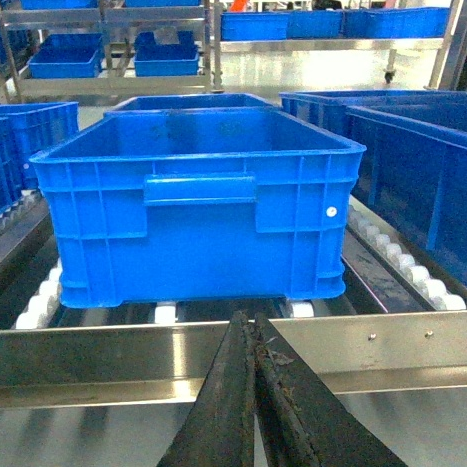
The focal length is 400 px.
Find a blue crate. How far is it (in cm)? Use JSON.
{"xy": [198, 208], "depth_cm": 38.6}
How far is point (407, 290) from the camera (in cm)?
47.0
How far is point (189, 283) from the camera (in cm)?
42.5
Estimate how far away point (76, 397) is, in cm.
39.0
